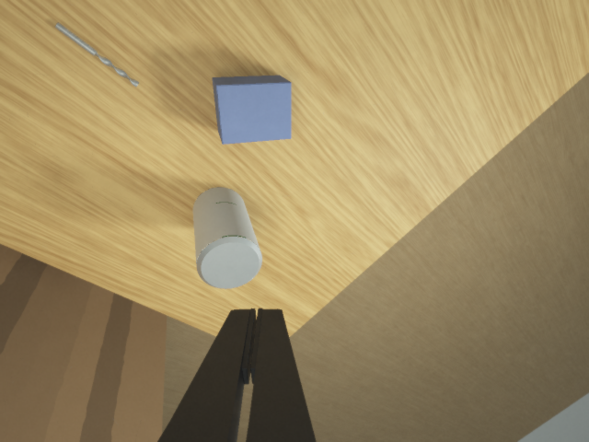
(1) I'm trying to figure out how much farther back the spot at pixel column 299, row 63 is than the can located at column 225, row 239. Any idea (cm)? No need to be exact.
Solution: The spot at pixel column 299, row 63 sits 5 centimetres further back.
(2) Estimate depth: the spot at pixel column 32, row 360. I need it in cm. No need to be exact.
Solution: 63 centimetres.
(3) Is the gap between the camera and the block located at column 252, row 108 smaller than 17 centimetres?
Solution: no
(4) what is distance between the block located at column 252, row 108 and the spot at pixel column 68, row 318
I need it in cm. No need to be exact.
Solution: Best guess: 71 centimetres.
